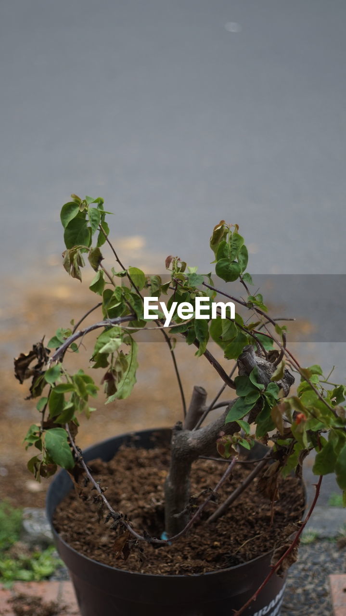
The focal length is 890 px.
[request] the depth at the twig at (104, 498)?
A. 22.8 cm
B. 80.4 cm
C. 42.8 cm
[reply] B
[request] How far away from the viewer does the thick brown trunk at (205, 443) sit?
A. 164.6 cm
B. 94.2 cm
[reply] B
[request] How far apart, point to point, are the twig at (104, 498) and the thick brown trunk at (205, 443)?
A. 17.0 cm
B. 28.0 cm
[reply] A
